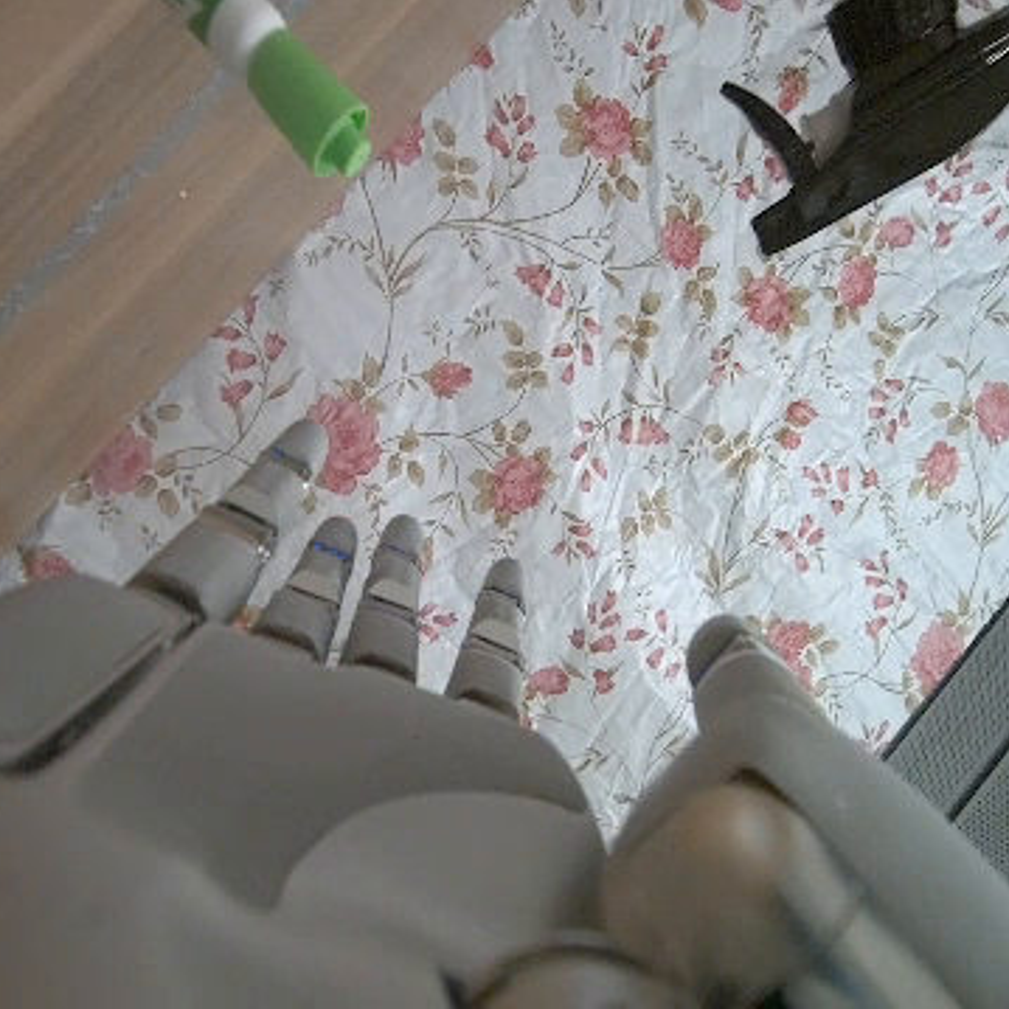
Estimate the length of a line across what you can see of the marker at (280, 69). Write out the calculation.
Real size ≈ 1.5 cm
Edge pixels: (252, 95), (305, 48)
Size in pixels = √((305 − 252)² + (95 − 48)²) = 71 px
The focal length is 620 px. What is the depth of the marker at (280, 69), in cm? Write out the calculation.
Depth = focal length × real size ÷ size in pixels = 620 × 1.5 ÷ 71 = 13.1 cm
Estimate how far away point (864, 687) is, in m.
0.714
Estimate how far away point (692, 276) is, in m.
0.639
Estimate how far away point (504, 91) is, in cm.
59.2
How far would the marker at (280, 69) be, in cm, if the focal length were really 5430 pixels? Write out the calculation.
Depth = focal length × real size ÷ size in pixels = 5430 × 1.5 ÷ 71 = 114.7 cm
